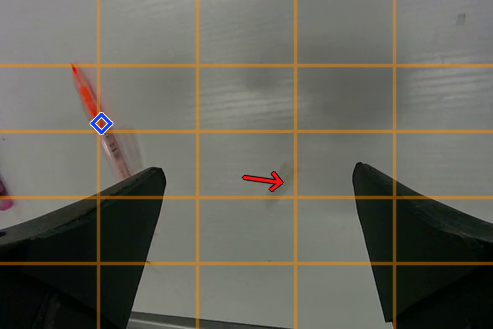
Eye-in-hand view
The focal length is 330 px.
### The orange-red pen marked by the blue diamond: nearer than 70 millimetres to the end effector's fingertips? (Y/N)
N

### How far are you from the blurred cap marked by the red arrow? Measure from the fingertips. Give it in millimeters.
69 millimetres

